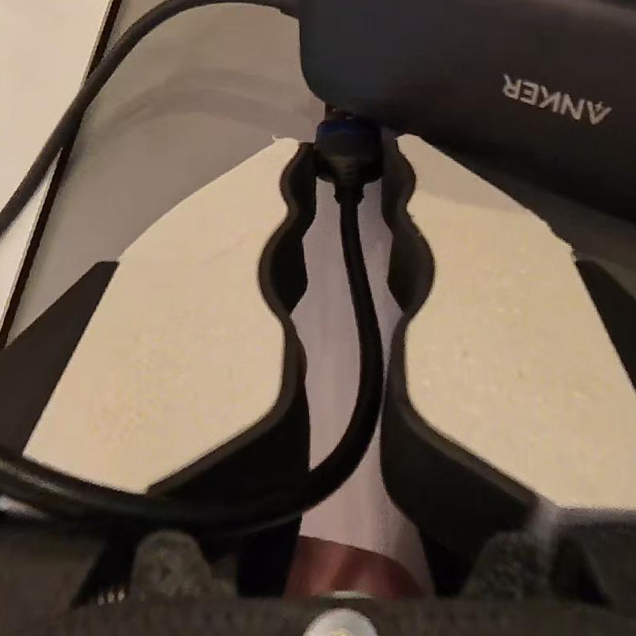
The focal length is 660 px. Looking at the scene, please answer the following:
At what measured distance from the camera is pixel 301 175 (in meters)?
0.12

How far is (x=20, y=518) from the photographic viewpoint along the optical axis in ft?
0.23

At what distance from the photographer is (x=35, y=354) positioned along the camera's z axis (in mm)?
83

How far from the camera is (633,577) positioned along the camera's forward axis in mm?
61
